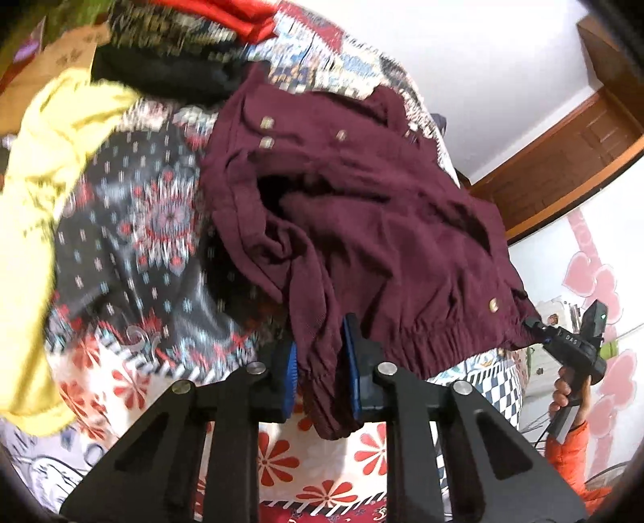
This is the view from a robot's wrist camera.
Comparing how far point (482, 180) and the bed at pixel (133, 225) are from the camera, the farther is point (482, 180).
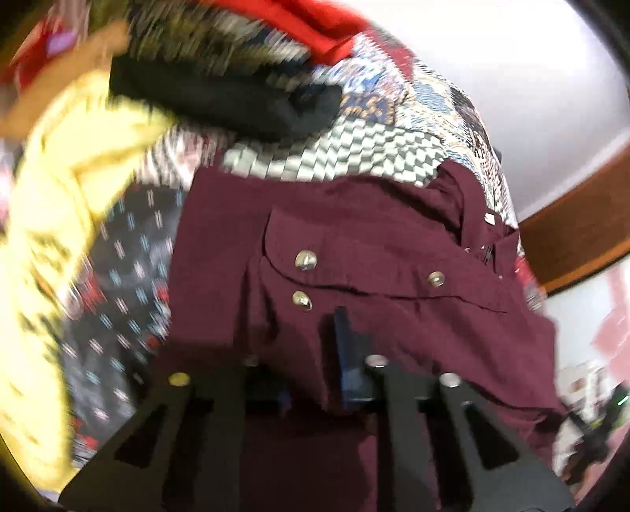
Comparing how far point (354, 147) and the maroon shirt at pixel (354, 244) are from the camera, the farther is point (354, 147).
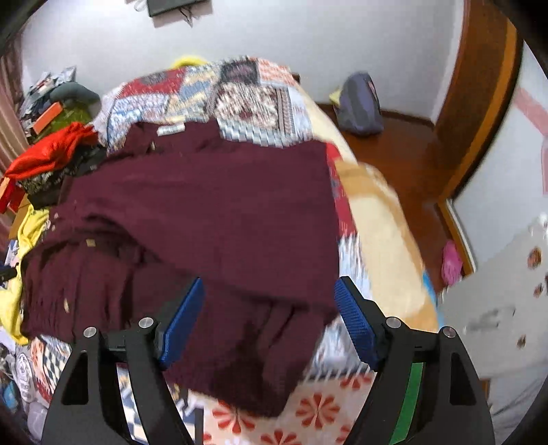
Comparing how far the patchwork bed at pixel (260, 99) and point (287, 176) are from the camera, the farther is the patchwork bed at pixel (260, 99).
